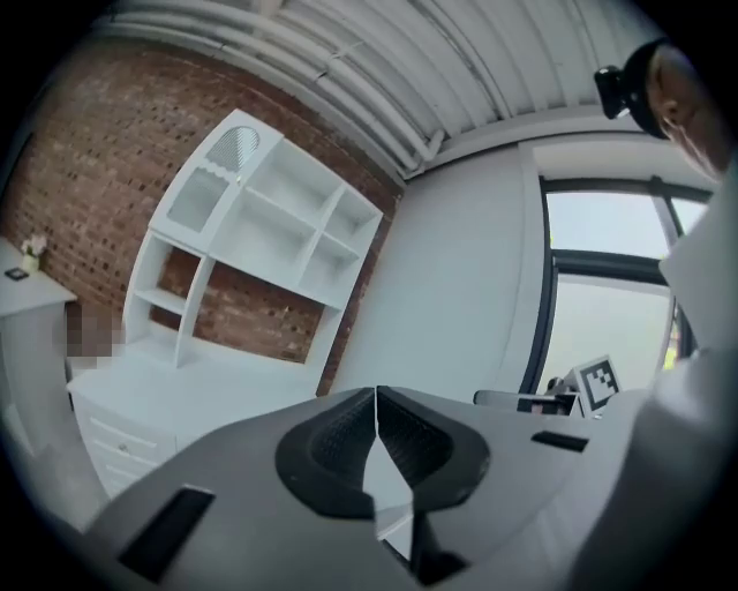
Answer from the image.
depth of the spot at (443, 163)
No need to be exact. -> I'd estimate 49 in.
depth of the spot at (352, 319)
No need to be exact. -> I'd estimate 53 in.
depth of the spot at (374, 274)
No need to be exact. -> I'd estimate 55 in.
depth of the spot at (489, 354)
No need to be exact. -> I'd estimate 24 in.
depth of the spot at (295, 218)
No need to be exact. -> I'd estimate 29 in.
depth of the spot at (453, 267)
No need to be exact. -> I'd estimate 35 in.
